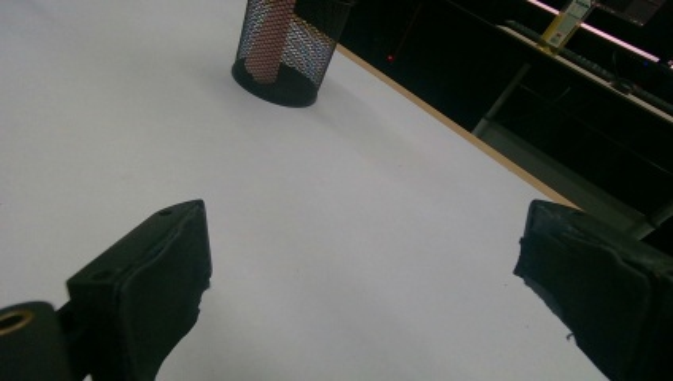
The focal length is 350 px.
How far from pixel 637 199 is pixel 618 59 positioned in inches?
23.18

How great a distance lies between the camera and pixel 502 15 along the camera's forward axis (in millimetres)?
1434

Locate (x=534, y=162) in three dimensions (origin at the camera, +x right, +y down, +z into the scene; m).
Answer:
(0.949, -0.138, 1.632)

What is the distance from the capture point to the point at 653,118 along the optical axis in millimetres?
875

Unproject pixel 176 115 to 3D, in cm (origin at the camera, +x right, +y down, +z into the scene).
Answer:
(-10.7, -5.2, 23.3)

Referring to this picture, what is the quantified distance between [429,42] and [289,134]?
5.907 ft

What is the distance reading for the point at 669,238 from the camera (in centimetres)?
135.0

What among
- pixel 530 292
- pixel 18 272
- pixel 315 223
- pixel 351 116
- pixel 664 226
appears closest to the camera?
pixel 18 272

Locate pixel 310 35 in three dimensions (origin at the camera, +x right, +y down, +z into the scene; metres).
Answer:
(-0.019, -0.122, 0.269)

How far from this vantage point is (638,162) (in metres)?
1.41

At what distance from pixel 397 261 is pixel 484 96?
1650 mm

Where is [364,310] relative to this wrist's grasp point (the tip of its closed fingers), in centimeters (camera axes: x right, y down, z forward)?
(0.6, 5.2, 6.3)

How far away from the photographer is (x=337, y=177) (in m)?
0.25

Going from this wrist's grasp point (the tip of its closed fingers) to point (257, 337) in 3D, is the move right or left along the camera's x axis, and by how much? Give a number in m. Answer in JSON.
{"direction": "left", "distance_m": 0.041}

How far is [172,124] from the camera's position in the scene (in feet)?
0.73

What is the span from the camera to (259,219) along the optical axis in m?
0.19

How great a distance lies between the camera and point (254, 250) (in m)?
0.17

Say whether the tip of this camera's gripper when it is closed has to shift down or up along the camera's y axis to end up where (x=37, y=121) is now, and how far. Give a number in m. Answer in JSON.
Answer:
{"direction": "up", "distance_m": 0.045}

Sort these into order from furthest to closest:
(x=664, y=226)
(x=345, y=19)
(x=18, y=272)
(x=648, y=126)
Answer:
(x=664, y=226), (x=648, y=126), (x=345, y=19), (x=18, y=272)

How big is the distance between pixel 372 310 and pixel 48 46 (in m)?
0.27

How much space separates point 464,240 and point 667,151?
1.65m

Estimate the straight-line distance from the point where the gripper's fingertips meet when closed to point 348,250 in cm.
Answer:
9.4

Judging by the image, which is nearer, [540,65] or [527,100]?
[540,65]

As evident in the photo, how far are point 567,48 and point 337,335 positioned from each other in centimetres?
162.7

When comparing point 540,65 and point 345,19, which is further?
point 540,65

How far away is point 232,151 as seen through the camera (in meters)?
0.23

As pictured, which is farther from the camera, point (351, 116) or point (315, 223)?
point (351, 116)
